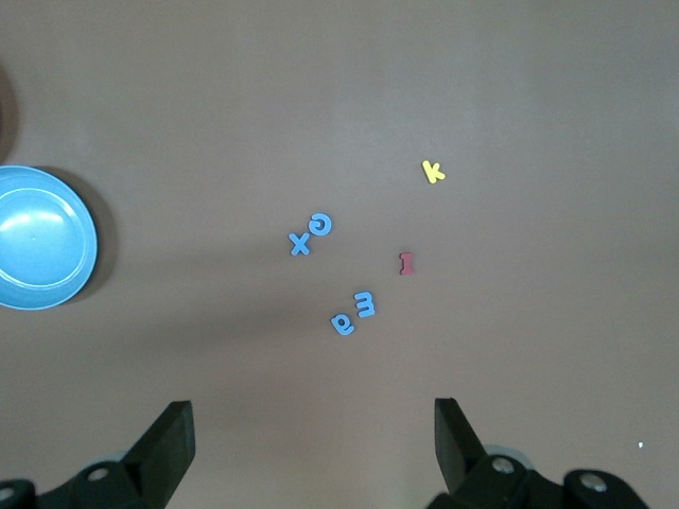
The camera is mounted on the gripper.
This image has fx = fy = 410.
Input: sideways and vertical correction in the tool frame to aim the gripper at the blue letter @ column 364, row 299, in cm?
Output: right by 4.8, then down by 5.5
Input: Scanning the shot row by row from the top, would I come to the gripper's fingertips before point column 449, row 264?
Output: no
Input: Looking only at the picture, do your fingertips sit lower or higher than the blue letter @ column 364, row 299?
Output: lower
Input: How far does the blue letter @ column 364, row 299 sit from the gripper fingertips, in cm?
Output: 44.5
